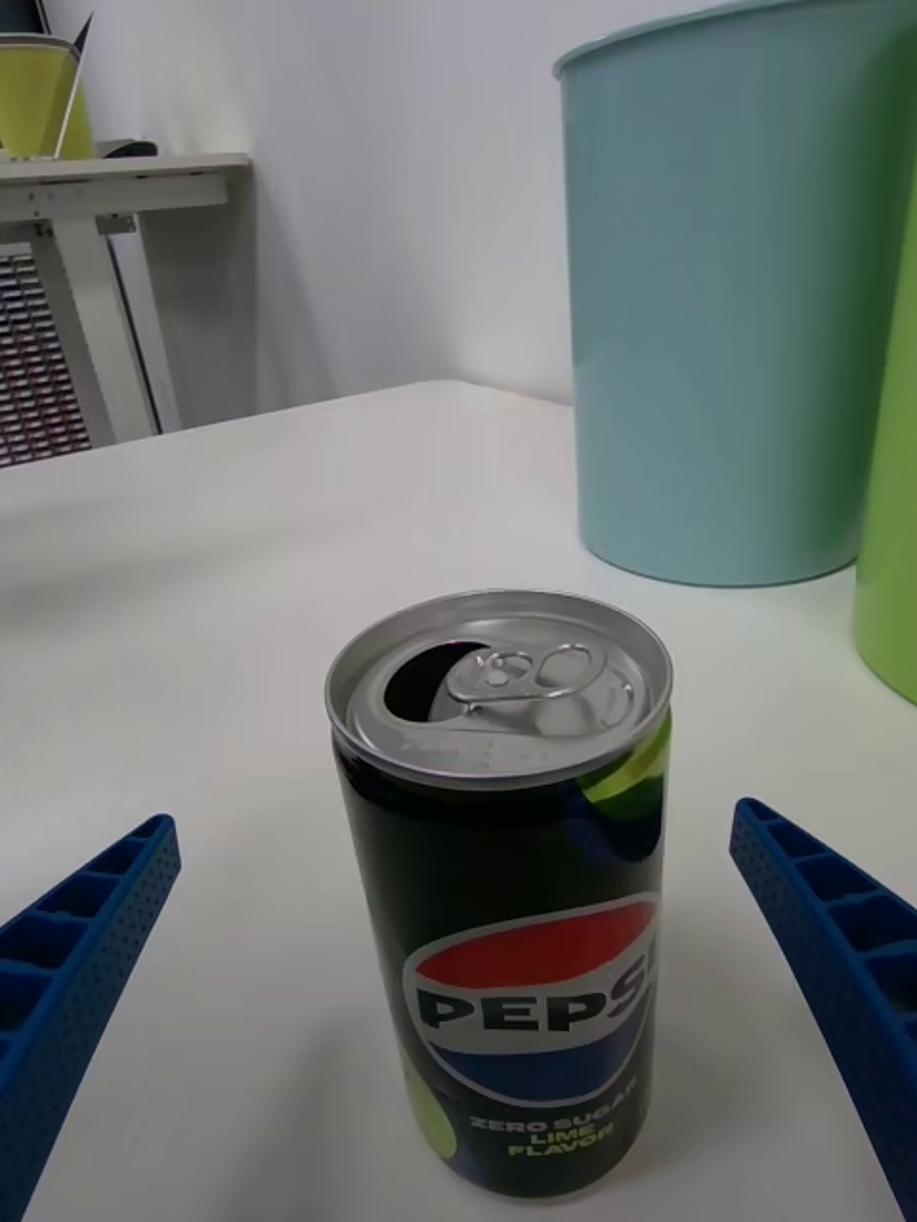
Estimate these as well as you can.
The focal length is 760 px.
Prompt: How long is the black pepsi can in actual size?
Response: 11.0 centimeters.

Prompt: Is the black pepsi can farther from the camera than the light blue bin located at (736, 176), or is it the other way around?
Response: The light blue bin.

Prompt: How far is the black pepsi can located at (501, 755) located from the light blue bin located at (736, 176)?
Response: 26.7 centimeters.

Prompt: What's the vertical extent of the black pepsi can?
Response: 10.2 centimeters.

